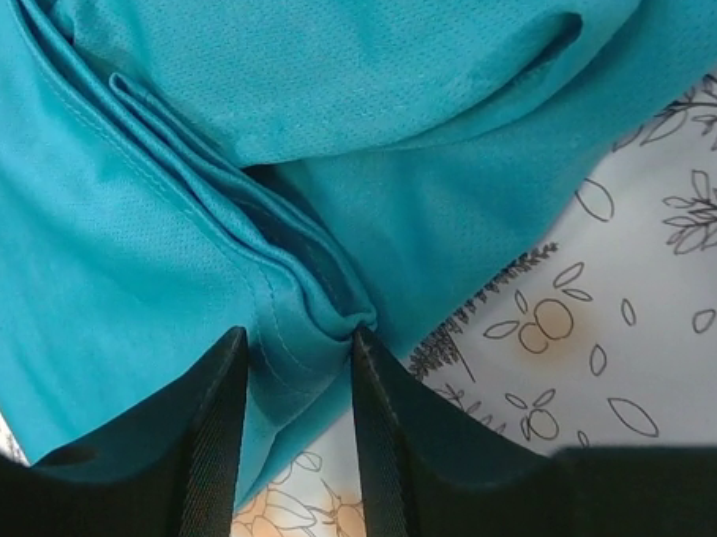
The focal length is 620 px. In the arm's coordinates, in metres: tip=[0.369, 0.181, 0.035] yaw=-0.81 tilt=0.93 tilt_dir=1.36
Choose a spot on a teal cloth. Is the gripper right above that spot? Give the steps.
Teal cloth: at (283, 108)
Spot straight below the gripper: (298, 341)
Offset right in the picture ≈ -0.006 m
Offset up in the picture ≈ 0.055 m
Picture right, in the arm's axes = (cos(yaw), sin(yaw)) = (cos(-0.81), sin(-0.81)) = (0.689, -0.724)
Picture up, in the arm's axes = (-sin(yaw), cos(yaw)) = (0.724, 0.689)
Move = offset right · picture right + offset up · picture up = -0.006 · (0.689, -0.724) + 0.055 · (0.724, 0.689) = (0.036, 0.042) m
Target = tip + move = (0.369, 0.181) + (0.036, 0.042) = (0.405, 0.223) m
Distance to move = √(0.036² + 0.042²) = 0.055 m
Lined up (within 0.02 m)? 0.055 ≥ 0.02, so no
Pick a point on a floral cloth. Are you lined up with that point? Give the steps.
Floral cloth: at (648, 324)
Spot straight below the gripper: (298, 341)
Offset right in the picture ≈ 0.071 m
Offset up in the picture ≈ 0.011 m
Picture right, in the arm's axes = (cos(yaw), sin(yaw)) = (cos(-0.81), sin(-0.81)) = (0.689, -0.724)
Picture up, in the arm's axes = (-sin(yaw), cos(yaw)) = (0.724, 0.689)
Move = offset right · picture right + offset up · picture up = 0.071 · (0.689, -0.724) + 0.011 · (0.724, 0.689) = (0.057, -0.044) m
Target = tip + move = (0.369, 0.181) + (0.057, -0.044) = (0.426, 0.137) m
Distance to move = √(0.057² + (-0.044)²) = 0.072 m
Lined up (within 0.02 m)? 0.072 ≥ 0.02, so no
